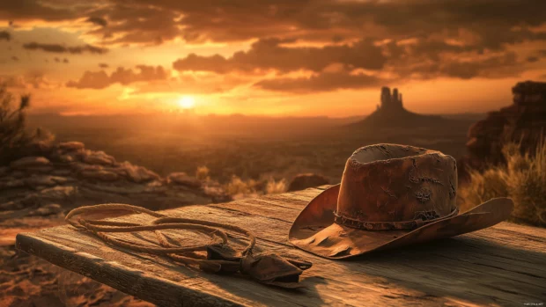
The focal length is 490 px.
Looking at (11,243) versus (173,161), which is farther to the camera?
(173,161)

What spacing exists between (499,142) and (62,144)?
1194cm

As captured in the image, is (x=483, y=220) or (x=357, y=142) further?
(x=357, y=142)

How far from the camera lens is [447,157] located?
7.09 ft

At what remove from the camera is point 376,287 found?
5.65 feet

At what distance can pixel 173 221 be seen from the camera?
8.70 ft

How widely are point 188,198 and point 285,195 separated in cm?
699

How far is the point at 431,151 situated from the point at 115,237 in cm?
158

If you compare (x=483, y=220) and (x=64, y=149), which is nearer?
(x=483, y=220)

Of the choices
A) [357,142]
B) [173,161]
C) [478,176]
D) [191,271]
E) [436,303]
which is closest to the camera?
[436,303]

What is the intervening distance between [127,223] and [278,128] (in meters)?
71.0

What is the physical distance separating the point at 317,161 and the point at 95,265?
29.6 m

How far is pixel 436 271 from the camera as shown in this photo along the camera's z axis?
1901mm

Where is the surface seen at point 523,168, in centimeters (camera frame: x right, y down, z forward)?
(390, 23, 768)

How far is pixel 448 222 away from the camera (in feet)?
6.40

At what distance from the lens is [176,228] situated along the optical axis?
8.32ft

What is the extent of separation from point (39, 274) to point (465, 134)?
41277 millimetres

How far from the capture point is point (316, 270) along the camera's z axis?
1920 millimetres

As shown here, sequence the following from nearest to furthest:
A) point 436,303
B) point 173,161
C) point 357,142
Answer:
1. point 436,303
2. point 173,161
3. point 357,142

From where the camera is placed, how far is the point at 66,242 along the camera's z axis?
7.64 feet

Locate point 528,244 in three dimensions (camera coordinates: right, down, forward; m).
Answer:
(1.24, 0.44, 2.38)

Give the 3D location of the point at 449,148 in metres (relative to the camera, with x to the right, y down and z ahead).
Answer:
(11.74, -0.35, 32.81)

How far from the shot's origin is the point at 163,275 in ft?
6.03
